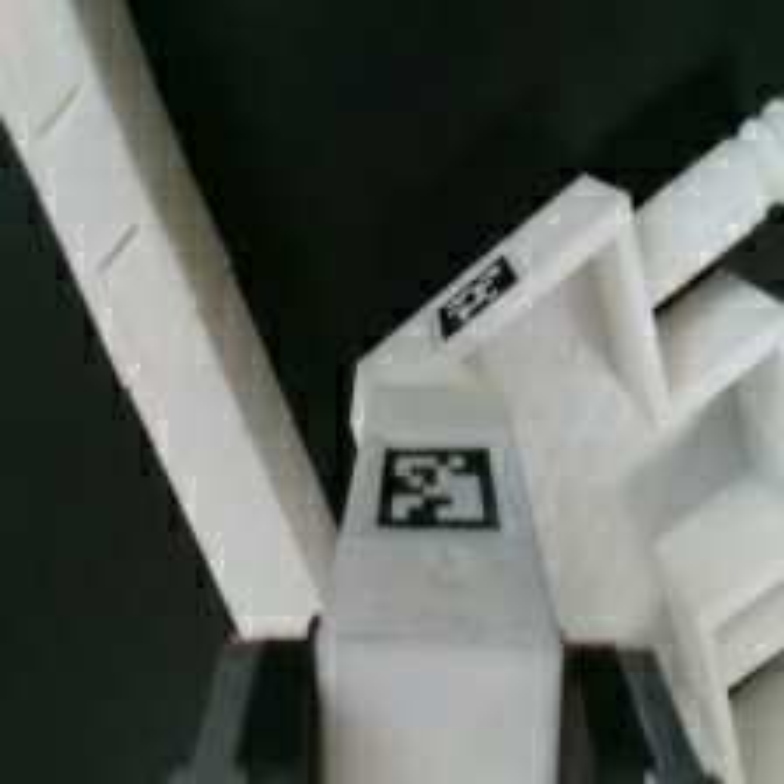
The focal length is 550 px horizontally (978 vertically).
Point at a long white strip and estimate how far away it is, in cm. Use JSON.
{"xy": [78, 103], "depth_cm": 12.1}
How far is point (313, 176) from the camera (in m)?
0.15
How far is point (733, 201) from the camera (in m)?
0.14
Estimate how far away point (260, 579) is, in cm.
14.2
